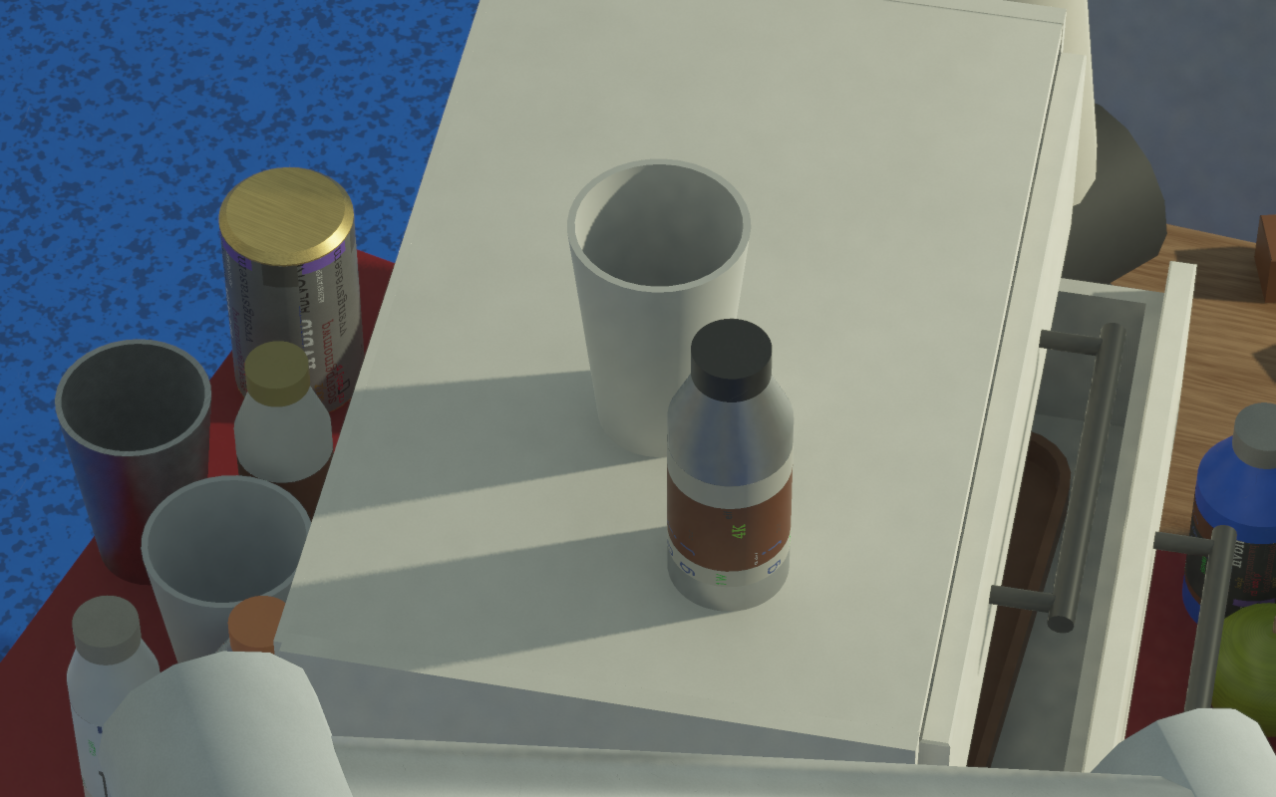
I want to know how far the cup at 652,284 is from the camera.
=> I'd estimate 6.1 feet.
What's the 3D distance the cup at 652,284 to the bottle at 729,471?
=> 0.4 feet
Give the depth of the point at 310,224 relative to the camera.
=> Close to 7.5 feet.
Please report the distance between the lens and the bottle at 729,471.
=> Estimated at 5.7 feet.
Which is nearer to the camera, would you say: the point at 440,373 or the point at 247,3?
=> That's the point at 440,373.
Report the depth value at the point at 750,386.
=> Close to 5.6 feet.
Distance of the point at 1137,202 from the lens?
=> 7.4 feet, roughly.
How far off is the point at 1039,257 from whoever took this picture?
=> The depth is 6.3 feet.
